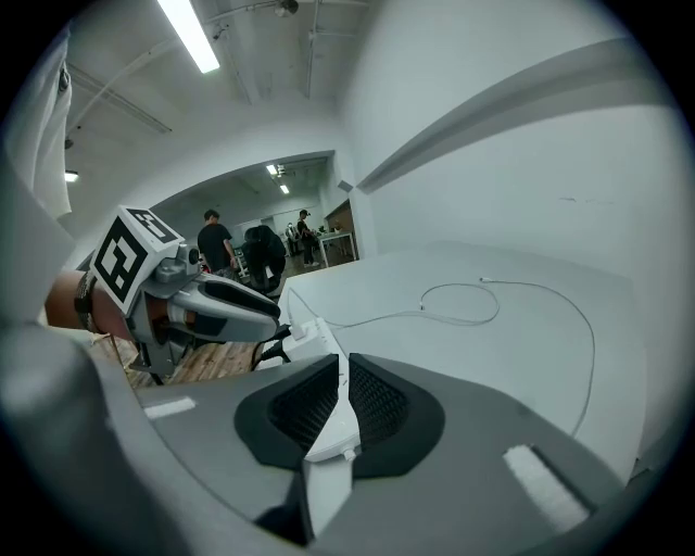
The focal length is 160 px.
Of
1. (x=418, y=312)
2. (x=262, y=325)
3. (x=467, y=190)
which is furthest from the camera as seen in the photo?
(x=467, y=190)

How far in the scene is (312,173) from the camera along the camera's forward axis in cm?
470.8

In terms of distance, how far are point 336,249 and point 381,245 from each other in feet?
11.31

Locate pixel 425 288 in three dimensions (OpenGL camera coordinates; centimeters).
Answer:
(21.0, -3.9, -42.4)

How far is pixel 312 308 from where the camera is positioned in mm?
432

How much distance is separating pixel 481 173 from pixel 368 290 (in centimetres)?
93.5

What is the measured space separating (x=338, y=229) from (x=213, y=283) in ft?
14.88

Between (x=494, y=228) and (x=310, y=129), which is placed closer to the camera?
(x=494, y=228)

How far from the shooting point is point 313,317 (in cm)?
38.7

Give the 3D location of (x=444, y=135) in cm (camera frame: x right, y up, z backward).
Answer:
(63.8, 92.8, -79.7)

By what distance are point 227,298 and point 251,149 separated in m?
2.90

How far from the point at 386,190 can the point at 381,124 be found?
759mm

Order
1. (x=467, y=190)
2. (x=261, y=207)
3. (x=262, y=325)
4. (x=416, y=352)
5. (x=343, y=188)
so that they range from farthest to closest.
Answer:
(x=261, y=207)
(x=343, y=188)
(x=467, y=190)
(x=416, y=352)
(x=262, y=325)

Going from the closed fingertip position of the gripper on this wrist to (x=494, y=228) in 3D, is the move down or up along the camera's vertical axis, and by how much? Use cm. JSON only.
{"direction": "up", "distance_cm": 30.3}

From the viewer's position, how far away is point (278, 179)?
177.09 inches

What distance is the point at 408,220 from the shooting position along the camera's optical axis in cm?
153.7

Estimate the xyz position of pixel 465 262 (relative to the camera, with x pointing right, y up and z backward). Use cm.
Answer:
(44.5, 4.5, -54.6)

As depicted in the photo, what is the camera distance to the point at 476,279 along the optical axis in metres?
0.40

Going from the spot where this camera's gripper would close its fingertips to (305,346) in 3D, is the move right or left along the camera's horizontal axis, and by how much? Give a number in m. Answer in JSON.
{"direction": "left", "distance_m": 0.044}

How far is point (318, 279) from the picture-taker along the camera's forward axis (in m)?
0.68

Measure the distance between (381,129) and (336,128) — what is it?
1395 mm

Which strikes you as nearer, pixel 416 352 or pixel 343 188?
pixel 416 352

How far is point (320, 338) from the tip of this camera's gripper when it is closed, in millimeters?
88

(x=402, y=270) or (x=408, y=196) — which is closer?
(x=402, y=270)

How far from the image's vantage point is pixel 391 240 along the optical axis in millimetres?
2016

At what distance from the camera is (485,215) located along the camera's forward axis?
0.73 meters

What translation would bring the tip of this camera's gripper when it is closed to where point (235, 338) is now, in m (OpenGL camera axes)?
(-0.100, -0.007, -0.022)
